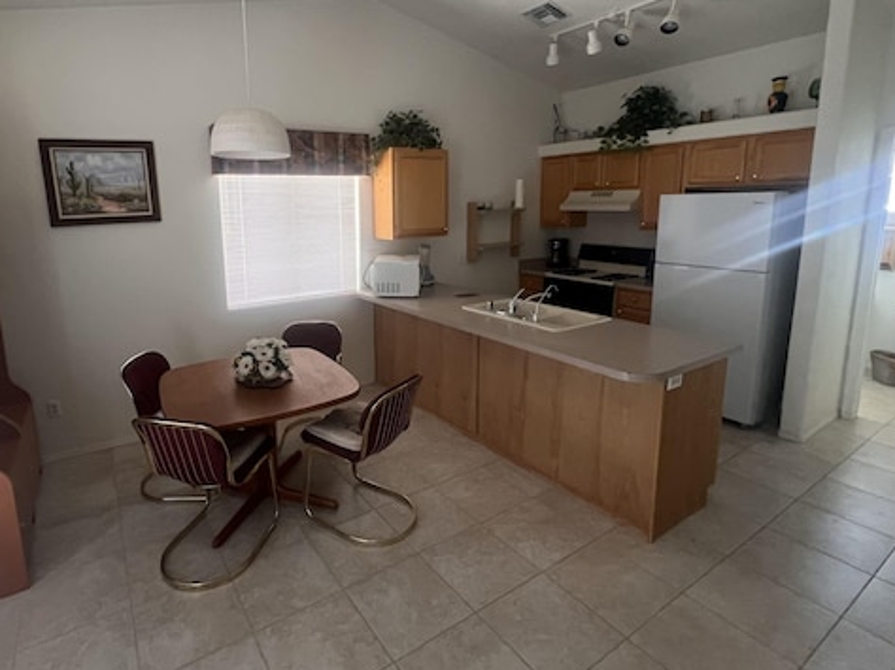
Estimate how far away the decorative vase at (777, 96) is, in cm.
337.9
